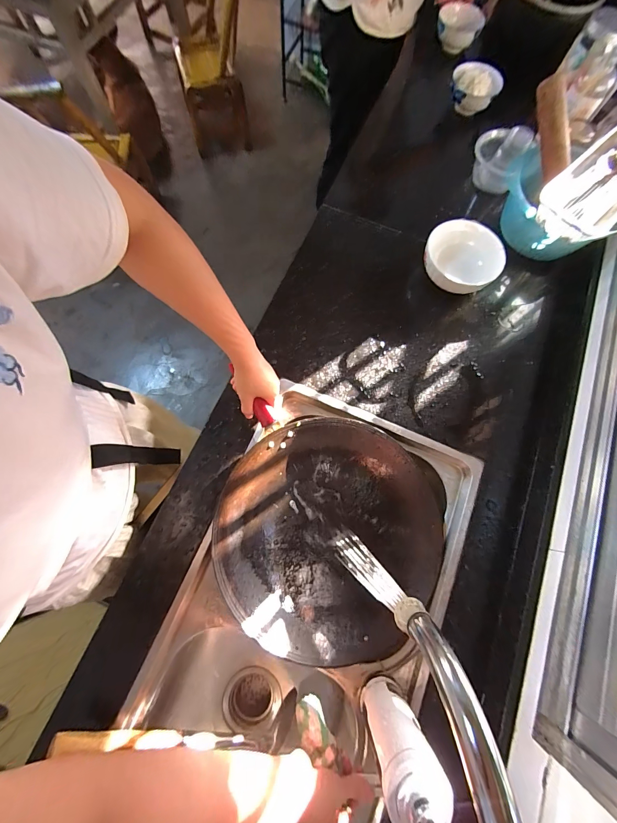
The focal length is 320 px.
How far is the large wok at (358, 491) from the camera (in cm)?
55.7
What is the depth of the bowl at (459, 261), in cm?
63.8
